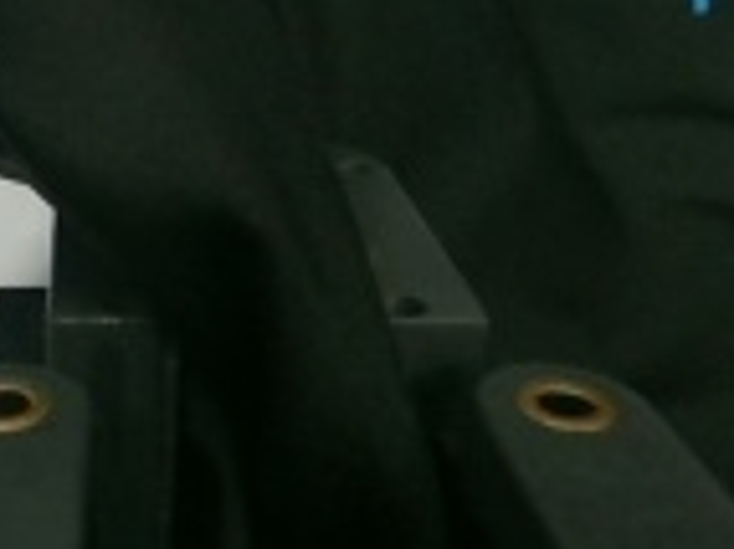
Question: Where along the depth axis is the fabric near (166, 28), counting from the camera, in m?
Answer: 0.087

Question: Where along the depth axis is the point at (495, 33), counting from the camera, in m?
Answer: 0.210

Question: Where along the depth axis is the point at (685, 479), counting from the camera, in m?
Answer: 0.072

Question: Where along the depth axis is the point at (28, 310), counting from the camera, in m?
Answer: 0.098

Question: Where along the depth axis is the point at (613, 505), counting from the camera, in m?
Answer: 0.068

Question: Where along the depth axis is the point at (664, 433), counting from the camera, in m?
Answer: 0.076

